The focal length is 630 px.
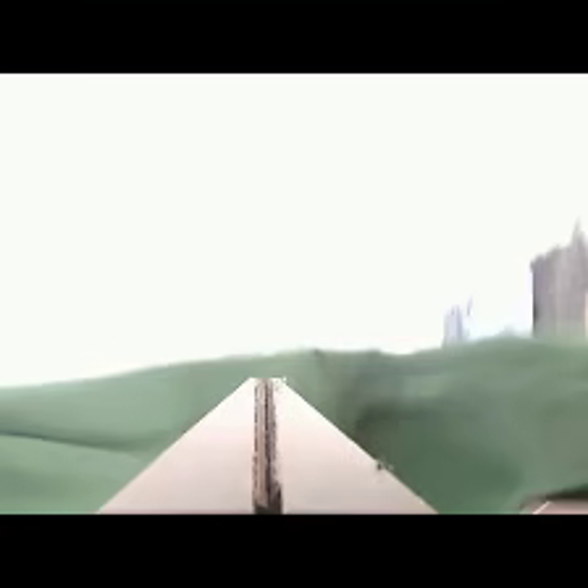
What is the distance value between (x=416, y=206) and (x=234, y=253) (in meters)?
0.239

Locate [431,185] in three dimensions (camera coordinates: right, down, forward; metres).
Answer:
(0.157, -0.119, 0.626)

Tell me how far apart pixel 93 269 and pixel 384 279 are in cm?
29.5

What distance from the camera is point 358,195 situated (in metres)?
0.546

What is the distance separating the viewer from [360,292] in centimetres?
55.6

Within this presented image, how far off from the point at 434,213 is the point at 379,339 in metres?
0.149

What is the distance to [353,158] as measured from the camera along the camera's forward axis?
21.14 inches

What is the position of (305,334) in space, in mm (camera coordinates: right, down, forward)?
(25, 24, 506)

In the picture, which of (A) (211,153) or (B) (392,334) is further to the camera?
(B) (392,334)

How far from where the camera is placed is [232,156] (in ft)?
1.441

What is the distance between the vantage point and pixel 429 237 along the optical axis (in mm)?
629

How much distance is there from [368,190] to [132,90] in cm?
24.4

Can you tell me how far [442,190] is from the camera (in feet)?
2.099

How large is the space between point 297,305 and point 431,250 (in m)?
0.203

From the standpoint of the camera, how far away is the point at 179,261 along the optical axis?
0.413 metres

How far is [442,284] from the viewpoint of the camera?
0.651m

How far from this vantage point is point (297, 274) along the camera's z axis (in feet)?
1.628

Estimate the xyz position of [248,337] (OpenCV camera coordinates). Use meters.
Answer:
(-0.019, 0.024, 0.461)

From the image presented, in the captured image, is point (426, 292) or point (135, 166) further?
point (426, 292)

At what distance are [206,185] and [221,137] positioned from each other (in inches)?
1.40

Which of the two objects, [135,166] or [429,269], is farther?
[429,269]
